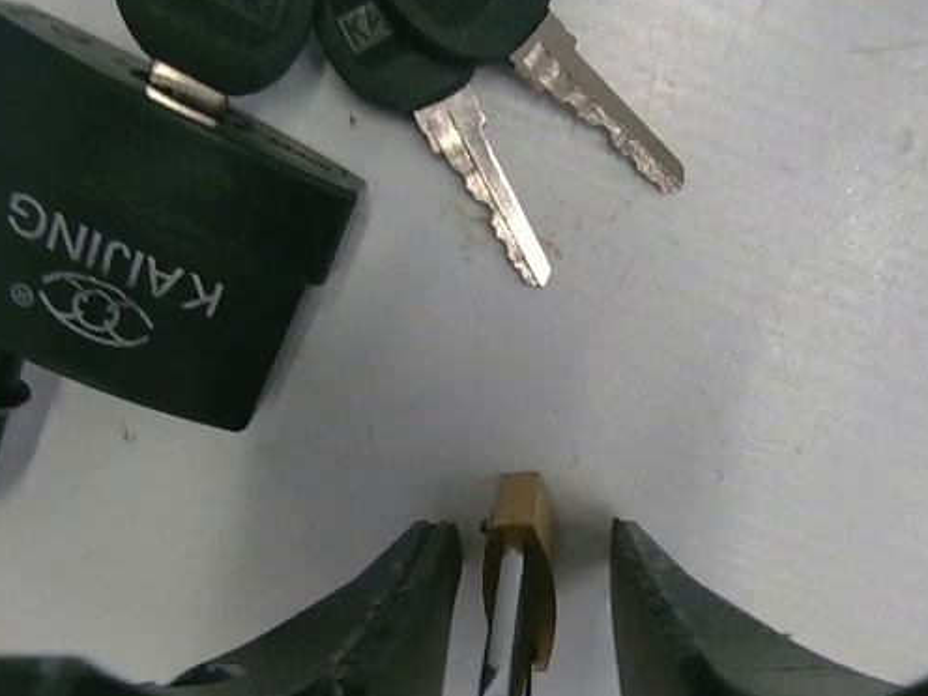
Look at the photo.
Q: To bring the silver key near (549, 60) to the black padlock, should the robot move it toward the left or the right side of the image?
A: left
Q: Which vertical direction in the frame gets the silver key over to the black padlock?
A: down
